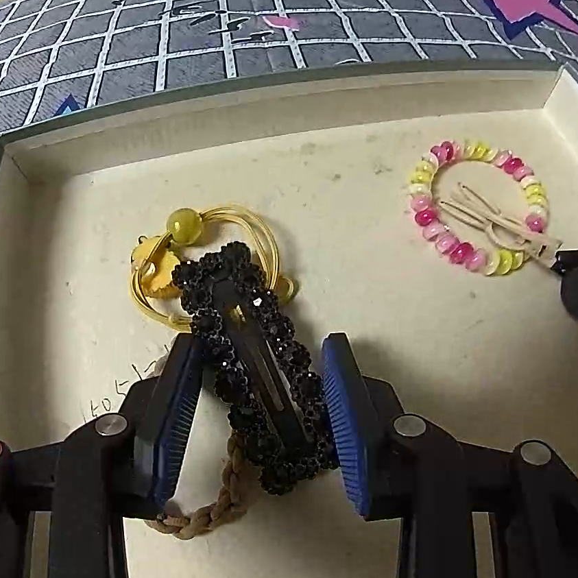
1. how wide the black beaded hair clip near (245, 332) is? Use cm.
about 2.9 centimeters
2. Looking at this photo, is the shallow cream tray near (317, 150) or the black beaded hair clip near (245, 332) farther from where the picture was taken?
the shallow cream tray
